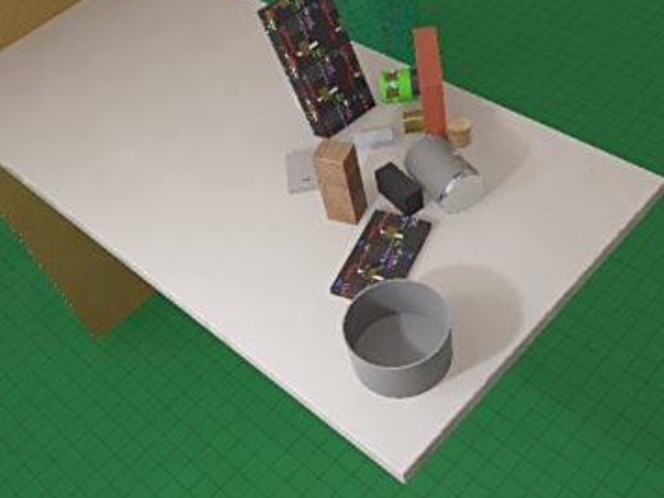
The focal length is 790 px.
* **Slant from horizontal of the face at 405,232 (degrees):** 0
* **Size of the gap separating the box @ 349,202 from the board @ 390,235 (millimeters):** 19
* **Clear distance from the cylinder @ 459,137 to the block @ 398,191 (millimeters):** 114
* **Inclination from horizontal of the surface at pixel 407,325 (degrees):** 0
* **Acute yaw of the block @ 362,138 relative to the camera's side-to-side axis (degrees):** 2
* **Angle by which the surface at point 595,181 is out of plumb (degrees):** 90
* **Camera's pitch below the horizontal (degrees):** 48
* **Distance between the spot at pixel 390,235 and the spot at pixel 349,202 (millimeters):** 77
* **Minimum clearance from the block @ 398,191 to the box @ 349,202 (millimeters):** 30
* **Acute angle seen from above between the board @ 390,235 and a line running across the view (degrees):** 64
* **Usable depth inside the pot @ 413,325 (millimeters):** 71
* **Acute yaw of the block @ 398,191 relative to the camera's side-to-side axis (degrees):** 57
